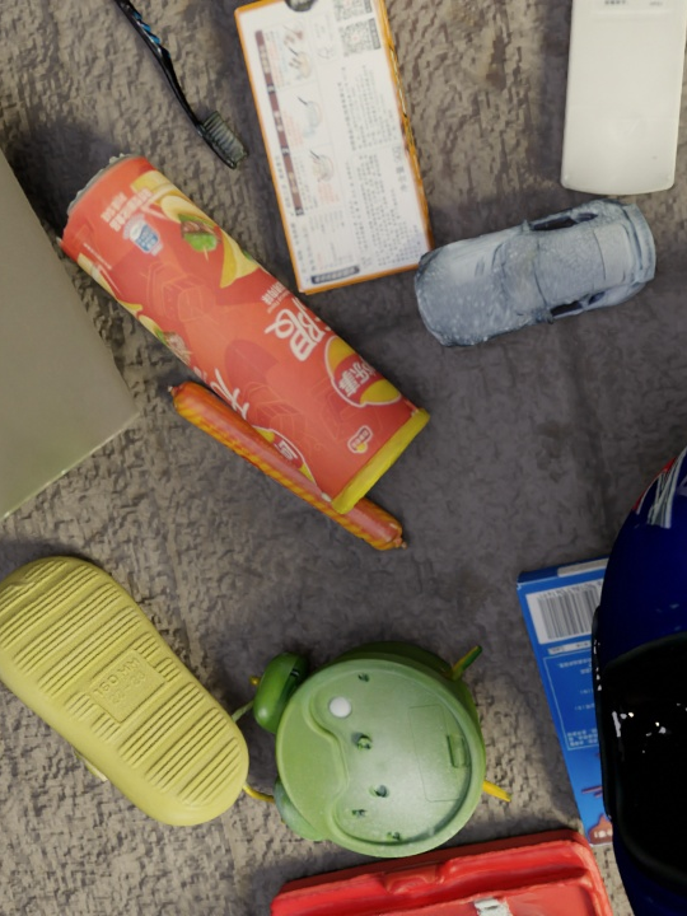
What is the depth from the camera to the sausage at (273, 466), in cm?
66.3
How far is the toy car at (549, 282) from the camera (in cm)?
59.3
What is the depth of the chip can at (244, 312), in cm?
62.9
